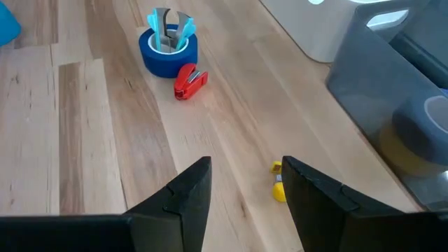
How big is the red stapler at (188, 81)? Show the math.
Physical size ≈ 3.7 cm
Opposite edges: (177, 99), (197, 70)
Size in the image = √((197 − 177)² + (99 − 70)²) = 35 px
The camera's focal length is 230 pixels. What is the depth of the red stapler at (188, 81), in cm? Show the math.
Depth = focal length × physical size ÷ size in the image = 230 × 3.7 ÷ 35 = 24.3 cm
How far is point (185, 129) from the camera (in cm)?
21.1
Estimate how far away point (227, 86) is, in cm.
24.6
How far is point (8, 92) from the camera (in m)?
0.215
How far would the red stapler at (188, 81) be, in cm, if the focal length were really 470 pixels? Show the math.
Depth = focal length × physical size ÷ size in the image = 470 × 3.7 ÷ 35 = 49.7 cm
